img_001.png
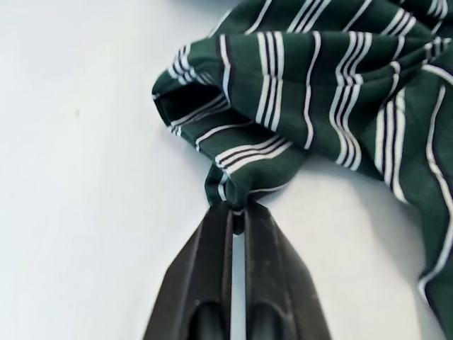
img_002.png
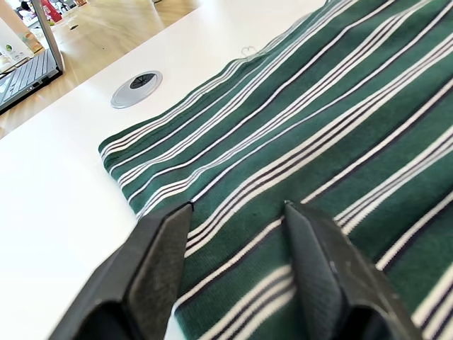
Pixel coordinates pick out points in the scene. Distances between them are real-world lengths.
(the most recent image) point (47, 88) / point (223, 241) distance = 474 mm.
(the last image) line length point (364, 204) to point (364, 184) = 10 mm.
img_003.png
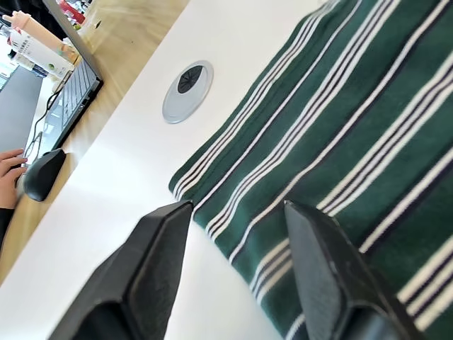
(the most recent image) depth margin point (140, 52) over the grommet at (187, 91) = 141 mm.
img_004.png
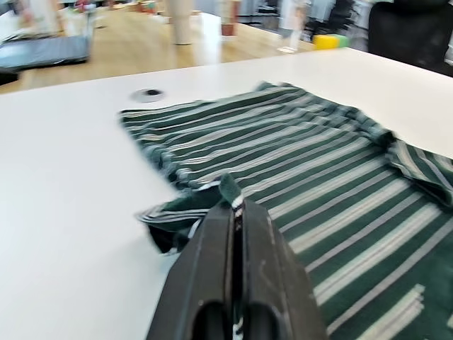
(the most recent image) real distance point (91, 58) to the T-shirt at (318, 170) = 547 mm.
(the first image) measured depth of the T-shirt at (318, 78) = 103 mm.
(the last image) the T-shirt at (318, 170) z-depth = 223 mm.
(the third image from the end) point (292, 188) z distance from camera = 99 mm.
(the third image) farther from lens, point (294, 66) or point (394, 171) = Point (294, 66).
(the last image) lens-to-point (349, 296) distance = 138 mm.
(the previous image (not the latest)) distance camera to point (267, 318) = 93 mm.
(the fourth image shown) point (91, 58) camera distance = 479 mm.
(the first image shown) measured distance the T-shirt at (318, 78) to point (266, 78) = 26 mm.
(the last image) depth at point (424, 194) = 201 mm.
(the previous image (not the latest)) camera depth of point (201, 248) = 128 mm.
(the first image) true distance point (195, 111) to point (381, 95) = 91 mm.
